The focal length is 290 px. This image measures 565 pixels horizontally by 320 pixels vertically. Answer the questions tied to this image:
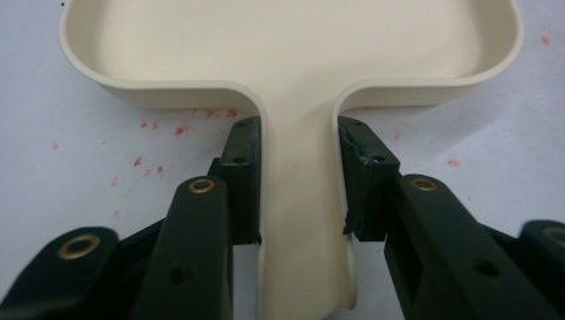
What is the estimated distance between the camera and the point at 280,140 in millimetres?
107

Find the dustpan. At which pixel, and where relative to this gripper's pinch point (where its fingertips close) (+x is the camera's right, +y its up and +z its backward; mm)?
(287, 40), offset (-3, 47, -17)

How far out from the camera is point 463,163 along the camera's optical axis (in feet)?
0.39

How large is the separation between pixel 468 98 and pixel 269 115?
87 mm

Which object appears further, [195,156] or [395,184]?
[195,156]

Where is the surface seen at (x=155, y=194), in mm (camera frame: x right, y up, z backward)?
(-53, -14, -121)

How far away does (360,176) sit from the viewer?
0.08 meters

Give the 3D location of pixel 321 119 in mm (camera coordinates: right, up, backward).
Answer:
(15, 15, -109)

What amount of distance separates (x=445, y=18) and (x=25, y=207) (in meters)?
0.20

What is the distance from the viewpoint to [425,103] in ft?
0.38

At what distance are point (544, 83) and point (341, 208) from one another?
0.11 m

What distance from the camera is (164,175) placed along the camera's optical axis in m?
0.12

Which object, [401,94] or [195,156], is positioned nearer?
[401,94]

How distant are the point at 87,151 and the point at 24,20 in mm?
88

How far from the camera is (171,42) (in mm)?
122

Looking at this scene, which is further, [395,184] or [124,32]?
[124,32]

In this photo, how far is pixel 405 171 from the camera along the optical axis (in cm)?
11.8

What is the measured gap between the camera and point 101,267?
4.8cm
